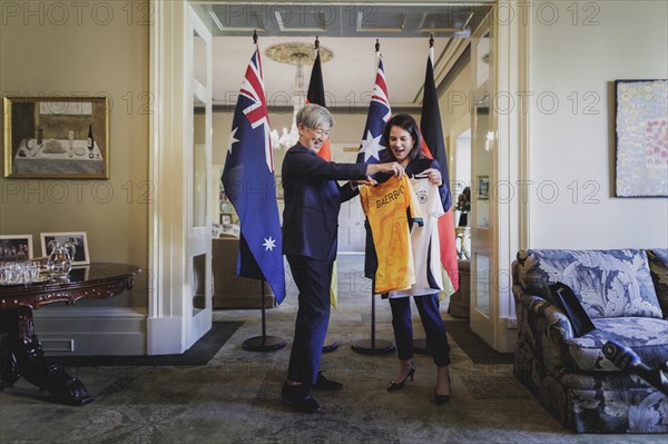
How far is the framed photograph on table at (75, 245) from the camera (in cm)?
300.6
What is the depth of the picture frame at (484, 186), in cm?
342.2
